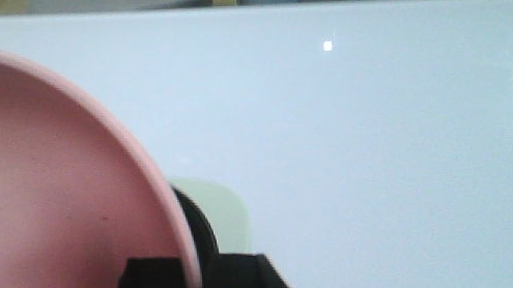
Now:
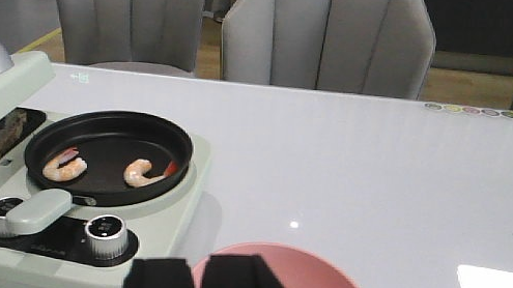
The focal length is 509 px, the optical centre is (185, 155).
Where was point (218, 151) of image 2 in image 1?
[251, 176]
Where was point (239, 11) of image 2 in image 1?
out of view
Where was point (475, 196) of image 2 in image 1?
out of view
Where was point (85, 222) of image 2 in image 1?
out of view
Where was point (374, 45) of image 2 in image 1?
out of view
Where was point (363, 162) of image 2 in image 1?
[473, 159]
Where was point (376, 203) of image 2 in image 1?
[511, 256]
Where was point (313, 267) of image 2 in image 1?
out of view
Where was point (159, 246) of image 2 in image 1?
out of view
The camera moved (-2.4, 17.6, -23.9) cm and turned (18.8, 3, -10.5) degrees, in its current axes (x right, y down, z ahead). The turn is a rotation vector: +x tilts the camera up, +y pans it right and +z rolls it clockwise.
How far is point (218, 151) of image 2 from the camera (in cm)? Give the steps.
Same point in image 1: (251, 176)
Lens distortion: small
Corrected for the turn = (251, 176) rotated by (-18.8, -3, 10.5) degrees = (207, 361)
Parallax in y = 361 - 151 = 210 px
Pixels from centre = 361 - 155 = 206 px
Depth = (focal length · move down - pixels from centre · move ahead) / parallax = (509 · 17.6 - 206 · (-23.9)) / 210 = (8958.4 - (-4923.4)) / 210 = 13881.8 / 210 = 66.1 cm
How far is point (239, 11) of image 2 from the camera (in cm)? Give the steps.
Same point in image 1: out of view, so can't triangulate
Depth by eye ≈ 121.2 cm
